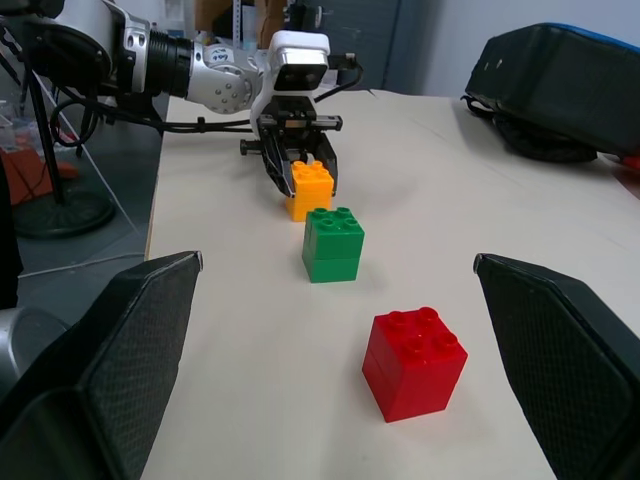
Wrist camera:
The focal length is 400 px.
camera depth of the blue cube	not visible
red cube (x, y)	414,362
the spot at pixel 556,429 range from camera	0.069m
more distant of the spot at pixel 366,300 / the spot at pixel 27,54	the spot at pixel 27,54
